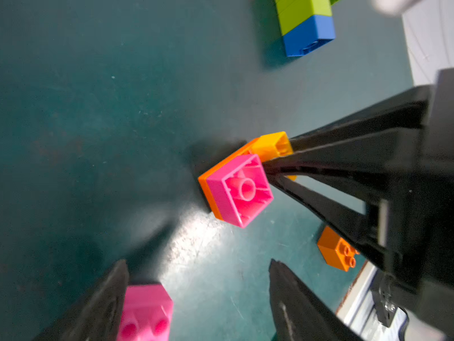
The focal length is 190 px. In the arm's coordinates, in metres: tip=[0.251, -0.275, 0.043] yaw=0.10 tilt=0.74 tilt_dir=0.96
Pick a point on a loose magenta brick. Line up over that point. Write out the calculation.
Loose magenta brick: at (145, 312)
Going straight down, the gripper lands at: (176, 253)
Offset right in the image ~ -0.025 m
Offset up in the image ~ -0.016 m
Image right, in the arm's axes = (cos(yaw), sin(yaw)) = (cos(0.10), sin(0.10)) = (0.995, 0.100)
Image up, in the arm's axes = (-sin(yaw), cos(yaw)) = (-0.100, 0.995)
Move = offset right * image right + offset up * image up = -0.025 * (0.995, 0.100) + (-0.016) * (-0.100, 0.995) = (-0.023, -0.018) m
Goal = tip + move = (0.251, -0.275) + (-0.023, -0.018) = (0.228, -0.293) m
Length of the move = sqrt((-0.023)**2 + (-0.018)**2) = 0.029 m
Lined up already (within 0.02 m)? 0.029 >= 0.02, so no
